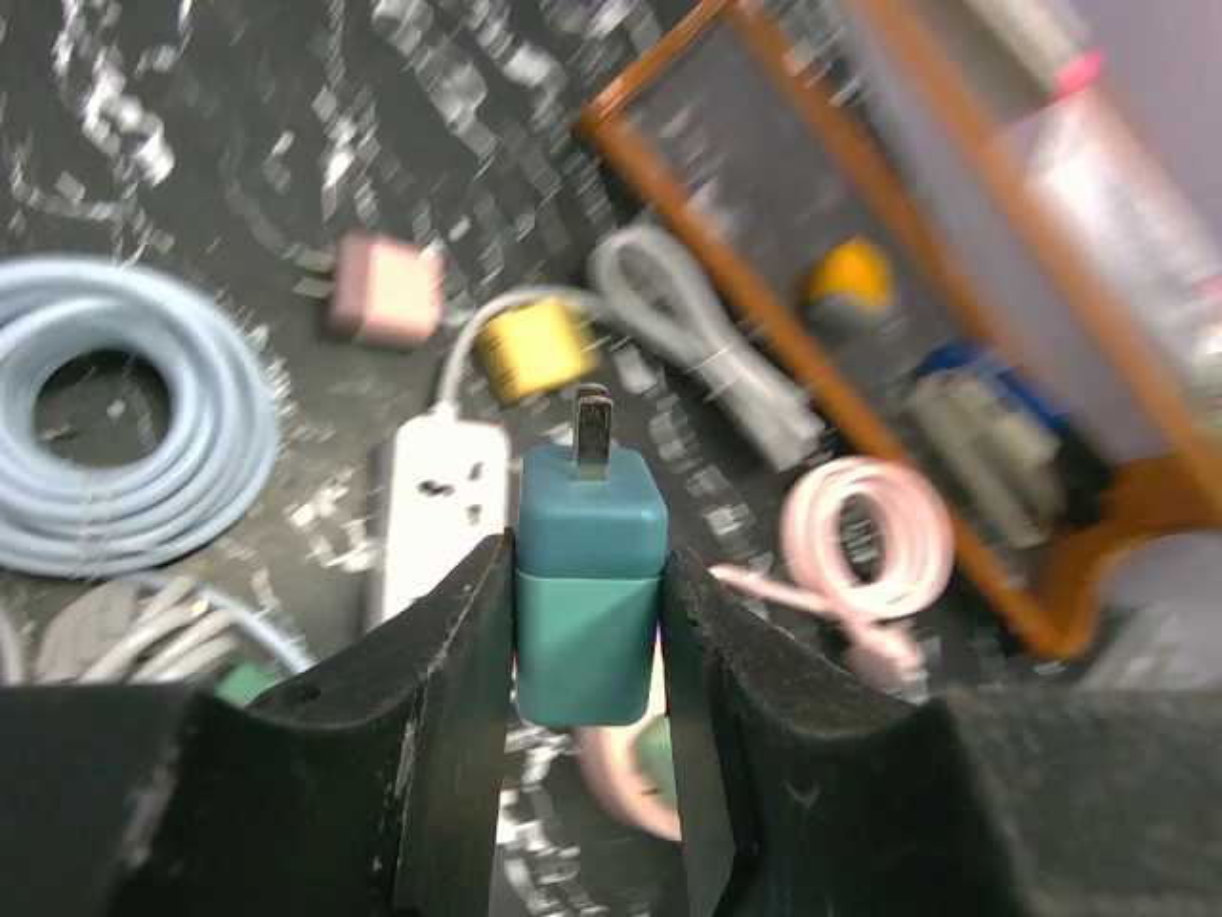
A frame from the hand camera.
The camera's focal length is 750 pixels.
What's the range from the camera to the white power strip located at <443, 469>?
(1) 70.7 centimetres
(2) 32.5 centimetres
2
The white power strip located at <443, 469> from the teal plug located at <592, 507>, distance?
(1) 95.9 centimetres
(2) 20.9 centimetres
(3) 44.7 centimetres
2
What does the teal plug located at <592, 507> measure lengthwise?
(1) 9.2 centimetres
(2) 6.2 centimetres
2
